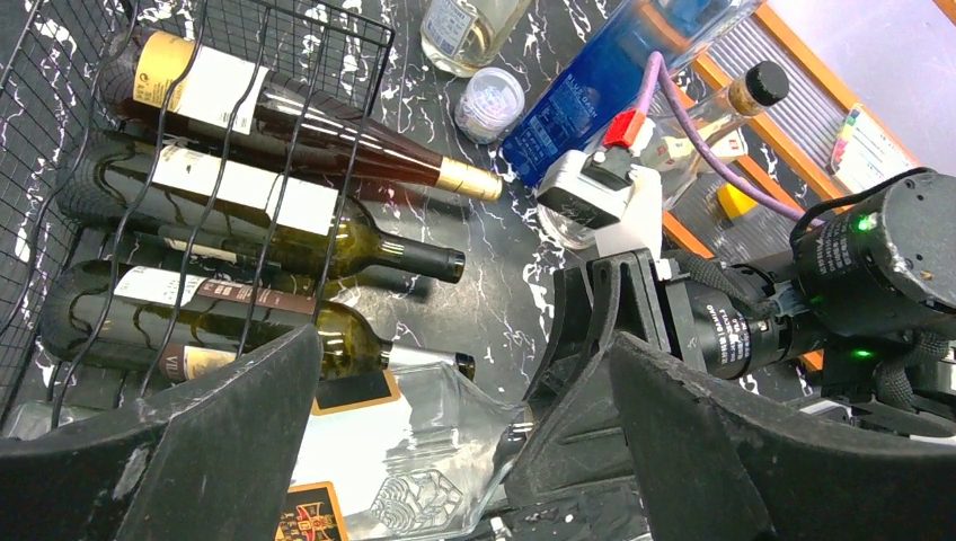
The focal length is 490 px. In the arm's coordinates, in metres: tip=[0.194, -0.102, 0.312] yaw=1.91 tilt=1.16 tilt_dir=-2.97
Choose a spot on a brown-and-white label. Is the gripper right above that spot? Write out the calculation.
Brown-and-white label: at (255, 295)
Going straight down, the gripper lands at: (351, 371)
Offset right in the image ~ -0.069 m
Offset up in the image ~ 0.044 m
Image right, in the arm's axes = (cos(yaw), sin(yaw)) = (cos(1.91), sin(1.91)) = (-0.333, 0.943)
Image up, in the arm's axes = (-sin(yaw), cos(yaw)) = (-0.943, -0.333)
Move = offset right * image right + offset up * image up = -0.069 * (-0.333, 0.943) + 0.044 * (-0.943, -0.333) = (-0.019, -0.080) m
New position = tip + move = (0.194, -0.102) + (-0.019, -0.080) = (0.175, -0.182) m
Distance to move = sqrt((-0.019)**2 + (-0.080)**2) = 0.082 m
Lined up (within 0.02 m)? 0.082 >= 0.02, so no
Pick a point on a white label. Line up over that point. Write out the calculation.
White label: at (306, 206)
Going straight down, the gripper lands at: (351, 371)
Offset right in the image ~ -0.043 m
Offset up in the image ~ 0.117 m
Image right, in the arm's axes = (cos(yaw), sin(yaw)) = (cos(1.91), sin(1.91)) = (-0.333, 0.943)
Image up, in the arm's axes = (-sin(yaw), cos(yaw)) = (-0.943, -0.333)
Move = offset right * image right + offset up * image up = -0.043 * (-0.333, 0.943) + 0.117 * (-0.943, -0.333) = (-0.096, -0.080) m
New position = tip + move = (0.194, -0.102) + (-0.096, -0.080) = (0.098, -0.182) m
Distance to move = sqrt((-0.096)**2 + (-0.080)**2) = 0.125 m
Already lined up (within 0.02 m)? 0.125 >= 0.02, so no
